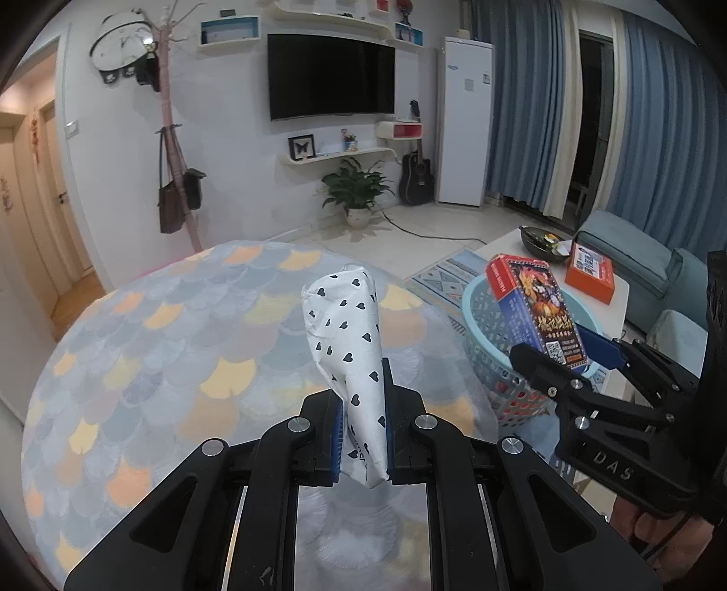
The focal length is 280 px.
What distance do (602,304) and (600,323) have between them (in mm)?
140

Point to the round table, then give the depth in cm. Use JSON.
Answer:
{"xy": [136, 363], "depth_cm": 21.9}

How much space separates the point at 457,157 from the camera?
224.4cm

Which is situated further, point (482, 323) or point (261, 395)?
point (482, 323)

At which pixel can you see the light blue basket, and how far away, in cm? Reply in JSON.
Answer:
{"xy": [481, 337], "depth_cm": 35.2}

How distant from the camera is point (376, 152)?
2.092m

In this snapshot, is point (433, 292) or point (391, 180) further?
point (391, 180)

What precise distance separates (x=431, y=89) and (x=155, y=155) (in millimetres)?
2413

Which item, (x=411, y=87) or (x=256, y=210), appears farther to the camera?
(x=411, y=87)

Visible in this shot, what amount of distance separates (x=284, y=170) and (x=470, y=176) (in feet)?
5.584

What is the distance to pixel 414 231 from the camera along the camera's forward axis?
210.4 centimetres

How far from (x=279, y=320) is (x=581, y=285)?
108.7cm

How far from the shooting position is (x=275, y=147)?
1563 mm

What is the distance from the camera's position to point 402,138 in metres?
2.031

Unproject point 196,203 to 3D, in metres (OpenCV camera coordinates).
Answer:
(-0.876, -0.503, 1.209)

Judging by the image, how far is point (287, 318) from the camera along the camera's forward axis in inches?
10.78

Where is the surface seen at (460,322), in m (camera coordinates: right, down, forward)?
(0.270, 0.063, 0.745)

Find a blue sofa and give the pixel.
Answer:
(636, 255)

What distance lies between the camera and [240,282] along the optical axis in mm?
321

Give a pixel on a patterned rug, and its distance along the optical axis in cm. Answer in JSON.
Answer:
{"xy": [449, 277], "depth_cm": 91.4}

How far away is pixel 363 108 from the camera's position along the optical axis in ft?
5.711
